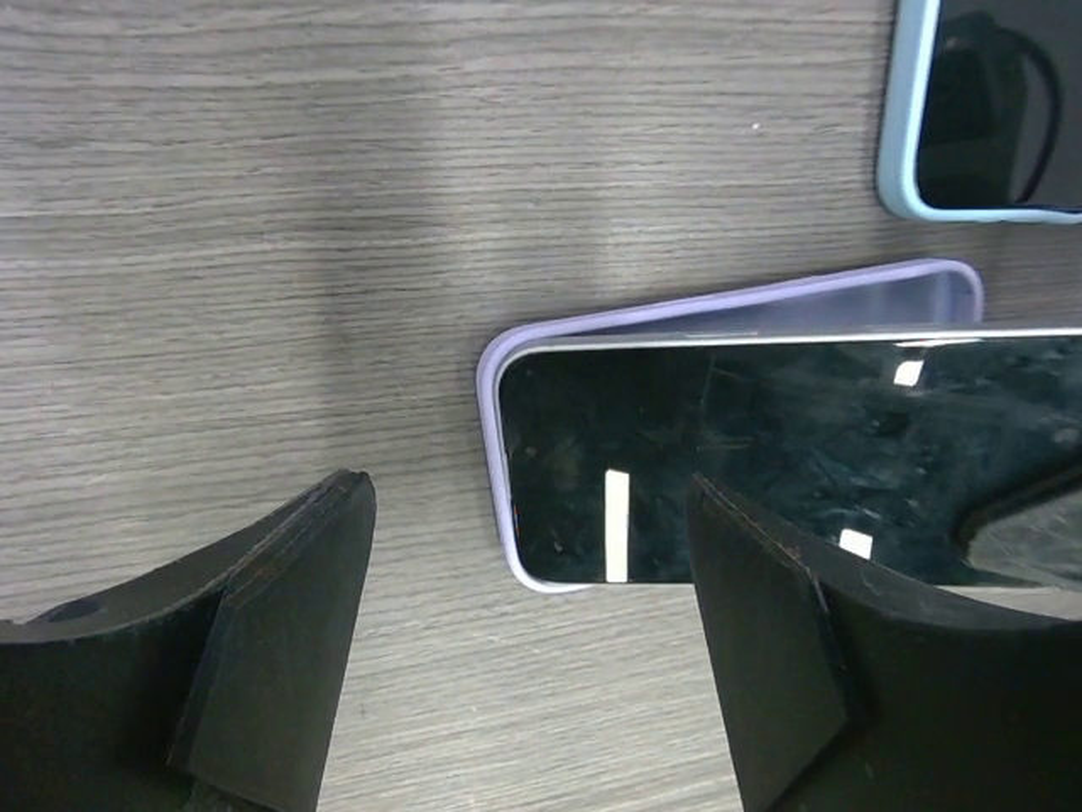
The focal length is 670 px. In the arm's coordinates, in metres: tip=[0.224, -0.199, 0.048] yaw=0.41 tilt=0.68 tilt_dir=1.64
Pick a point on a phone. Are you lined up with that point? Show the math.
Phone: at (761, 457)
Going straight down, the gripper lands at: (504, 458)
Gap right in the picture: about 0.061 m
Gap up in the picture: about 0.002 m
Picture right, in the arm's axes = (cos(yaw), sin(yaw)) = (cos(0.41), sin(0.41)) = (0.917, 0.399)
Picture up, in the arm's axes = (-sin(yaw), cos(yaw)) = (-0.399, 0.917)
Move = gap right * picture right + gap up * picture up = 0.061 * (0.917, 0.399) + 0.002 * (-0.399, 0.917) = (0.055, 0.026) m
Target = tip + move = (0.224, -0.199) + (0.055, 0.026) = (0.279, -0.173) m
Distance to move = sqrt(0.055^2 + 0.026^2) = 0.061 m
Lined up (within 0.02 m)? 0.061 >= 0.02, so no
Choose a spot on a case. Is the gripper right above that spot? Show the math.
Case: at (746, 307)
Going straight down, the gripper lands at: (504, 458)
Gap right in the picture: about 0.071 m
Gap up in the picture: about 0.037 m
Picture right, in the arm's axes = (cos(yaw), sin(yaw)) = (cos(0.41), sin(0.41)) = (0.917, 0.399)
Picture up, in the arm's axes = (-sin(yaw), cos(yaw)) = (-0.399, 0.917)
Move = gap right * picture right + gap up * picture up = 0.071 * (0.917, 0.399) + 0.037 * (-0.399, 0.917) = (0.050, 0.062) m
Target = tip + move = (0.224, -0.199) + (0.050, 0.062) = (0.274, -0.137) m
Distance to move = sqrt(0.050^2 + 0.062^2) = 0.080 m
Lined up (within 0.02 m)? 0.080 >= 0.02, so no
